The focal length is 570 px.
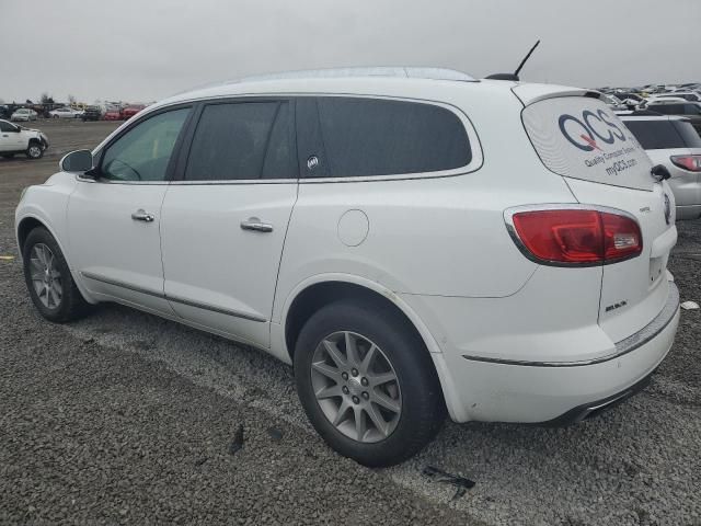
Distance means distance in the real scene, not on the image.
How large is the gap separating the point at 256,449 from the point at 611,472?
1.61 metres

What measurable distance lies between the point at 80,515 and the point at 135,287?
154cm

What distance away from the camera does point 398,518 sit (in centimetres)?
224

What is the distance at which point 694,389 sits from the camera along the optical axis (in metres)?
3.21

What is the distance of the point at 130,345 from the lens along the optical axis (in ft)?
12.8

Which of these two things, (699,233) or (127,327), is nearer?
(127,327)

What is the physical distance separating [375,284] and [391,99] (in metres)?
0.82

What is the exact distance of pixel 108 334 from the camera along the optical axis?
4098mm

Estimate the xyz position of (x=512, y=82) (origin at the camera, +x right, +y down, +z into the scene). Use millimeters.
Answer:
(729, -813, 2553)

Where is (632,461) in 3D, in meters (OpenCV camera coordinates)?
(1.28, 0.90, 2.56)

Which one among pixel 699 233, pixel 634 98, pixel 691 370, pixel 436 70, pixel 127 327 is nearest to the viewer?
pixel 436 70

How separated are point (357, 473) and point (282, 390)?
3.01 feet

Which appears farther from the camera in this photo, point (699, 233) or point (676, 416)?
point (699, 233)

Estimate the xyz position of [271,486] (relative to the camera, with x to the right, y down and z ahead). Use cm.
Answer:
(-34, 96, 243)

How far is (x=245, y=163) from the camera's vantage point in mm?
2932

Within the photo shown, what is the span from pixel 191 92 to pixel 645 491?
123 inches

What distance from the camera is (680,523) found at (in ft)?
7.14

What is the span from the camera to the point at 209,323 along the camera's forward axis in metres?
3.18

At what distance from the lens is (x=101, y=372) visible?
11.5 feet

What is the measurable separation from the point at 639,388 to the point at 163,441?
7.03 feet

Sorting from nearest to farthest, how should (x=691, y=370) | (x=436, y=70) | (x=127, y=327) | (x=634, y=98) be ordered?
(x=436, y=70) < (x=691, y=370) < (x=127, y=327) < (x=634, y=98)

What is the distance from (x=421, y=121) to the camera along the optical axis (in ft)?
7.72

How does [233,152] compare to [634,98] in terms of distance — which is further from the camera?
[634,98]
